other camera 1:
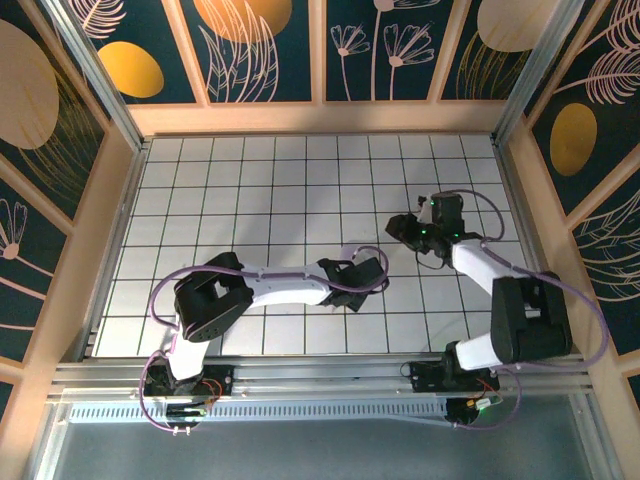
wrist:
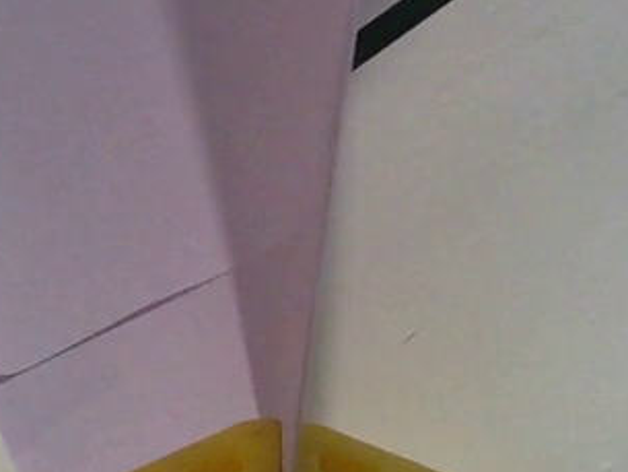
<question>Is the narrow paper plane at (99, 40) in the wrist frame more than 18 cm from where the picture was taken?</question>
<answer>no</answer>
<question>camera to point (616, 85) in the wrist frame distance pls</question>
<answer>10.6 cm</answer>
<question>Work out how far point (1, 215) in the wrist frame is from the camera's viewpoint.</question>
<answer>11.1 cm</answer>
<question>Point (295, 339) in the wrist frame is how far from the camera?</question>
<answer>11.2 cm</answer>
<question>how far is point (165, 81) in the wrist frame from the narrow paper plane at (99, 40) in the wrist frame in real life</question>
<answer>1.1 cm</answer>
